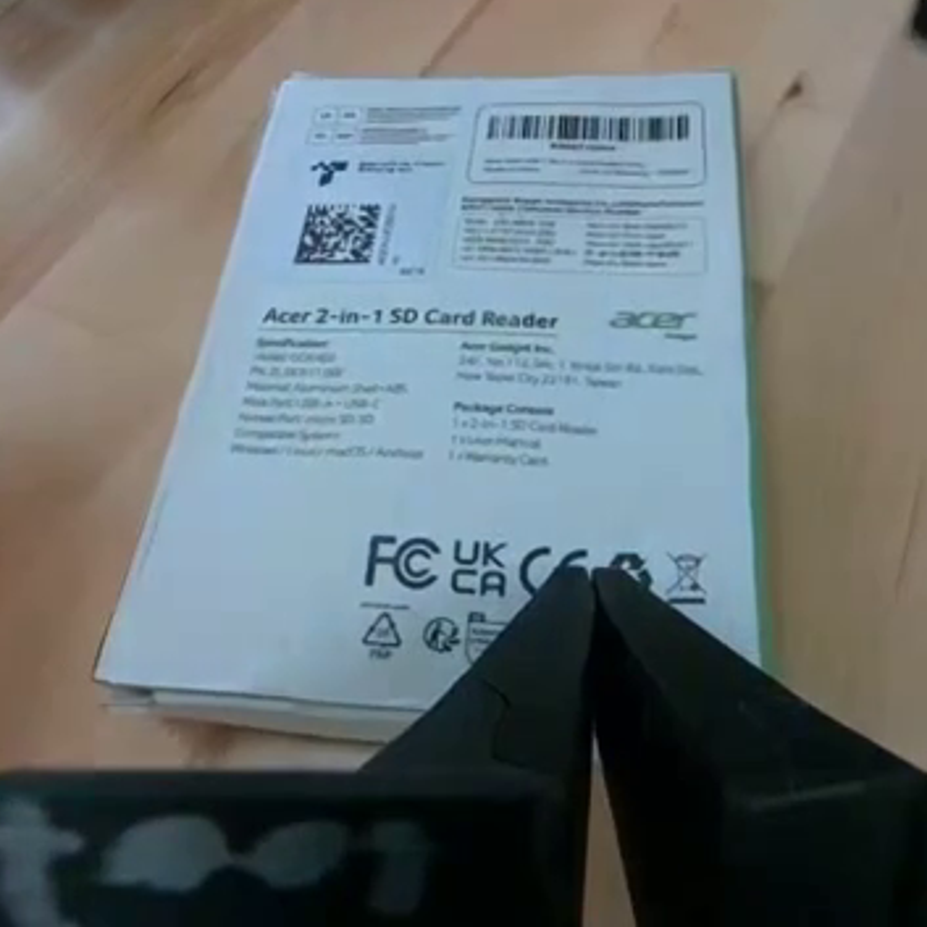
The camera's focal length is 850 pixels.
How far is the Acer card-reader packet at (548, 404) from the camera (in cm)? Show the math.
True size ≈ 8.8 cm
Opposite edges: (181, 410), (751, 402)
Size in pixels = √((751 - 181)² + (410 - 402)²) = 570 px
Distance = focal length · true size / size in pixels = 850 · 8.8 / 570 = 13.1 cm
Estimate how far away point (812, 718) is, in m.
0.07
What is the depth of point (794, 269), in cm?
14.4
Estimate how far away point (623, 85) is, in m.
0.16
